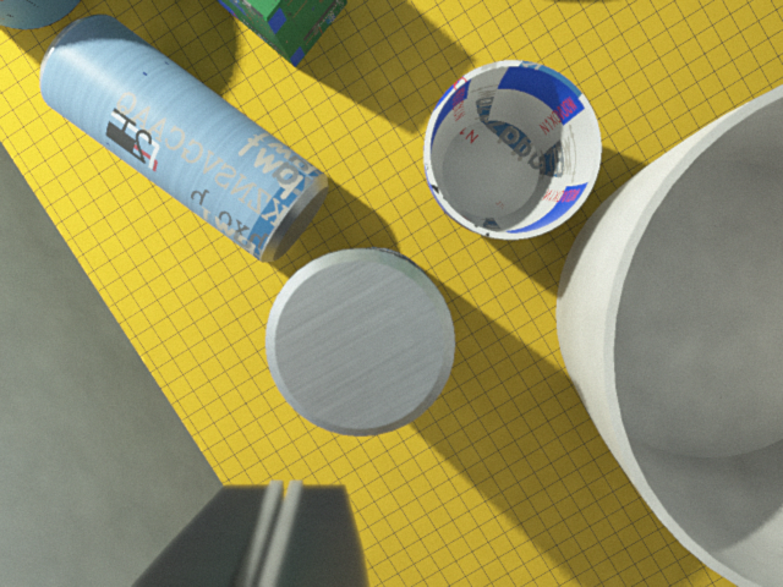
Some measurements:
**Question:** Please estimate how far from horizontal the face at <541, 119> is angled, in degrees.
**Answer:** 78

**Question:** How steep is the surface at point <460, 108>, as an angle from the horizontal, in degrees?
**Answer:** 81

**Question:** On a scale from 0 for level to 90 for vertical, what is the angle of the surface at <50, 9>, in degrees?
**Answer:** 90

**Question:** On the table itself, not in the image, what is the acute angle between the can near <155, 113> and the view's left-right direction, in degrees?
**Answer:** 36

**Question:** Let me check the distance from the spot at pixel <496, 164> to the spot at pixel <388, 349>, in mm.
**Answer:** 152

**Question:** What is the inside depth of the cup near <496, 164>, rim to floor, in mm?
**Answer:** 64

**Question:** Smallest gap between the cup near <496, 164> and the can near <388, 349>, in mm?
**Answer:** 26

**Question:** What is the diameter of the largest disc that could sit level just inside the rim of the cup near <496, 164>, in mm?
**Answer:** 69

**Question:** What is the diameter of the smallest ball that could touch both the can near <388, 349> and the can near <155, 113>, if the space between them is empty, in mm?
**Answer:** 22

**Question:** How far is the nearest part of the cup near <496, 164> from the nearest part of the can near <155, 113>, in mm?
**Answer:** 48

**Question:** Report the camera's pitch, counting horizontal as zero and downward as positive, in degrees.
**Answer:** 85

